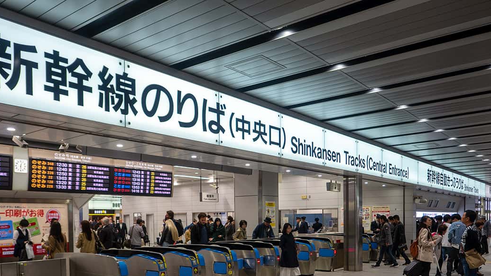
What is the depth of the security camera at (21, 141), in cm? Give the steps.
Opposite edges: (12, 135), (25, 147)
Actual span ≈ 31.0 cm
Apparent span = √((25 - 12)² + (147 - 135)²) = 18 px
Focal length ≈ 430 px
Distance from the camera = focal length · actual span / apparent span = 430 · 31.0 / 18 = 740.6 cm
